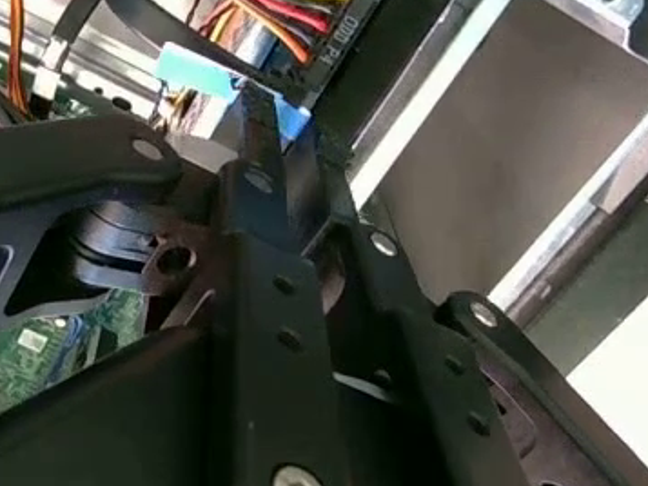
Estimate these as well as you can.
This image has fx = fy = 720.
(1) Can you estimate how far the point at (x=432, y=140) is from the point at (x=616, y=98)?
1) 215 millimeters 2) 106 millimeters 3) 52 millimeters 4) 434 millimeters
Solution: 2) 106 millimeters
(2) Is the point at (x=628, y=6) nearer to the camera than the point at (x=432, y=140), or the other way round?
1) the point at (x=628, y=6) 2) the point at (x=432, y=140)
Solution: 1) the point at (x=628, y=6)
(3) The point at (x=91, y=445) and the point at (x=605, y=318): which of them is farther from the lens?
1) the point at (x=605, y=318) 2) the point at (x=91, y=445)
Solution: 1) the point at (x=605, y=318)
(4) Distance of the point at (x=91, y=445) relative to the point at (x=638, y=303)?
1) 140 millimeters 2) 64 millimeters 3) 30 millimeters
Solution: 1) 140 millimeters
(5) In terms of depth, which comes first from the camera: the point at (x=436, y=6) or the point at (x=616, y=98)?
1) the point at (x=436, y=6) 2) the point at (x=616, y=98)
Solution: 1) the point at (x=436, y=6)
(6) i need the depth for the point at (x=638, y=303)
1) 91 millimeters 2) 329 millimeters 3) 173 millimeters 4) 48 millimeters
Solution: 3) 173 millimeters
